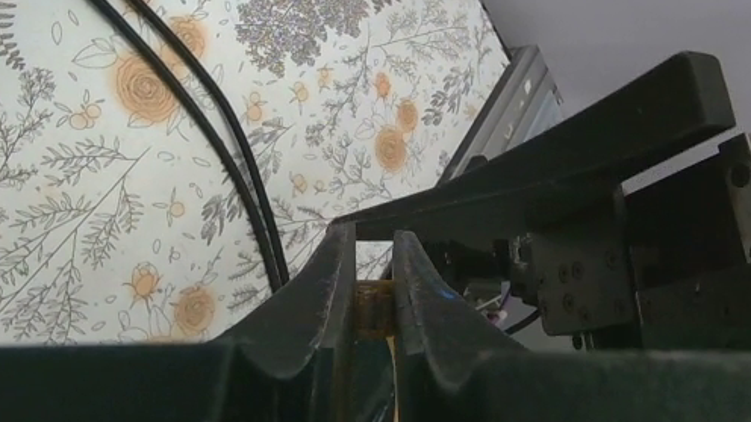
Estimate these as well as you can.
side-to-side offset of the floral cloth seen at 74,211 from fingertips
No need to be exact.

That's 17 cm to the left.

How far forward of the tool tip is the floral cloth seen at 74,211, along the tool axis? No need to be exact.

Approximately 11 cm.

